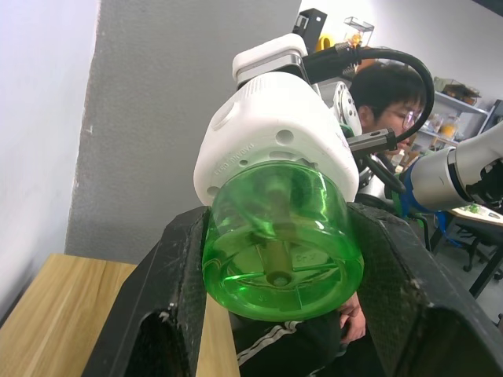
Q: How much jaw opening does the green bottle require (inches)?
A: 1.5 inches.
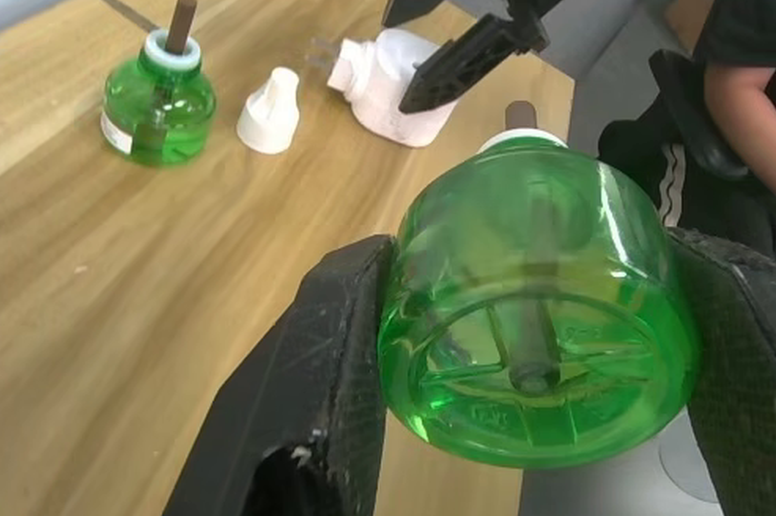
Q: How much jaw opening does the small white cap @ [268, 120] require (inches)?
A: 1.0 inches.
